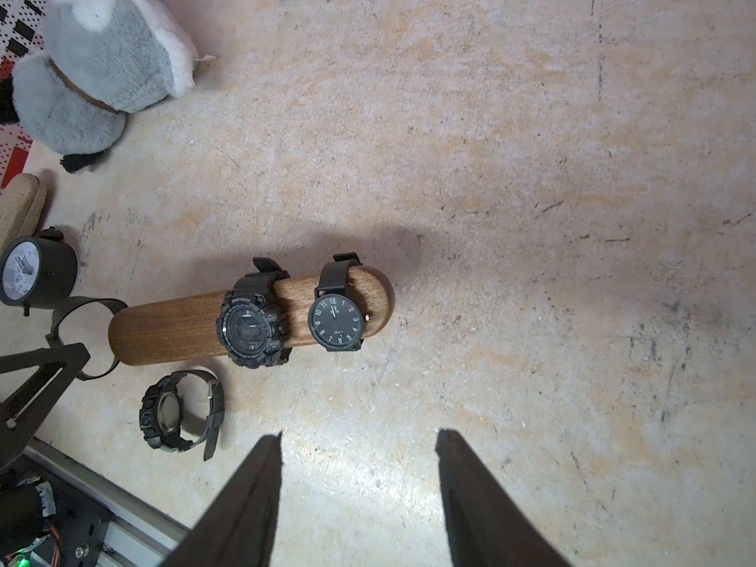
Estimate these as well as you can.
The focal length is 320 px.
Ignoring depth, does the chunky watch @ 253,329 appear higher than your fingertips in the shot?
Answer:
Yes
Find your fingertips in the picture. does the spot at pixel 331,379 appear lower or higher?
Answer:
Higher
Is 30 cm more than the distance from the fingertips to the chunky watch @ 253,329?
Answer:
Yes
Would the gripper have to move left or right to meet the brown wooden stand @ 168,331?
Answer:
Left
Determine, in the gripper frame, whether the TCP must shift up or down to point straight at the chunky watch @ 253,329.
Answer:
Down
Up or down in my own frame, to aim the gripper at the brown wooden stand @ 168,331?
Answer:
Down
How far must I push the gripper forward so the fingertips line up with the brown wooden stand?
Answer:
15.7 cm
